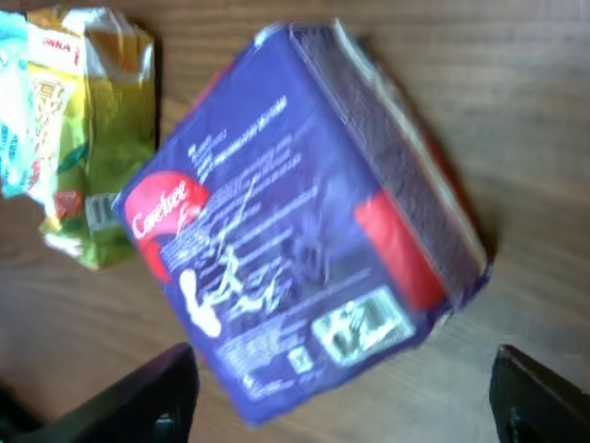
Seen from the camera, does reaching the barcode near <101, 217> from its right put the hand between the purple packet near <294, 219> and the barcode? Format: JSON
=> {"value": "yes"}
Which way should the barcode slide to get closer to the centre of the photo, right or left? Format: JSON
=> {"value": "right"}
